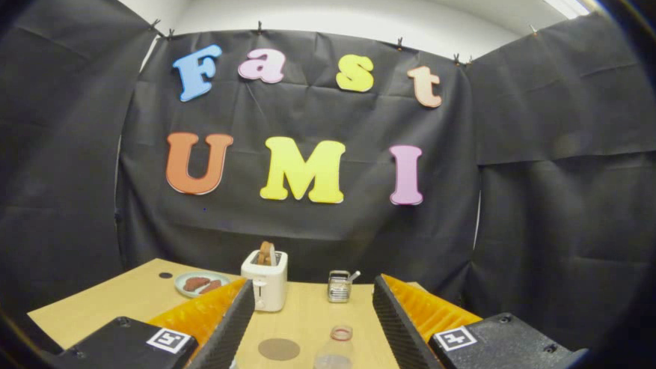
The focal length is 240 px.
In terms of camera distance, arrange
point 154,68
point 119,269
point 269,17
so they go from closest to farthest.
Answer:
point 119,269, point 154,68, point 269,17

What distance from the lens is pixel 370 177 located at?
3.458ft

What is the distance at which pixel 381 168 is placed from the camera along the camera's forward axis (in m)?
1.064

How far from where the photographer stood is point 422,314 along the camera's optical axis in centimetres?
9.4

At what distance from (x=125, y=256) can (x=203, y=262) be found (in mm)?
464

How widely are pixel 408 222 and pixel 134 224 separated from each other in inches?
50.84

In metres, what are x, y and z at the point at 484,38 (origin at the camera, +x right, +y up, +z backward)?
(1.178, 1.218, -1.201)

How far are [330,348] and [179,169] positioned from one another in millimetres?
1020

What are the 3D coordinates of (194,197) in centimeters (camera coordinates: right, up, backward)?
(-57.9, -6.3, -95.3)

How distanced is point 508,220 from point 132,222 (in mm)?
1767

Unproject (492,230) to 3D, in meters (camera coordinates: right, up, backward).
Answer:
(0.807, -0.249, -0.985)

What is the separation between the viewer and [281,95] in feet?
3.478

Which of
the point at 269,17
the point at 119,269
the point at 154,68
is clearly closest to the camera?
the point at 119,269

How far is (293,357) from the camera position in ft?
1.314

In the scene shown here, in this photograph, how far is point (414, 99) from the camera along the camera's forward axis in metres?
1.136

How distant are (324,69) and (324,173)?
0.610m

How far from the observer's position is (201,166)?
976 mm

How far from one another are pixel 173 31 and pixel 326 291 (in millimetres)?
1868

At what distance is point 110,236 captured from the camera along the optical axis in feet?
2.608

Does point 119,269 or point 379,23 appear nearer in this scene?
point 119,269

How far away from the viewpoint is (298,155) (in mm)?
1036
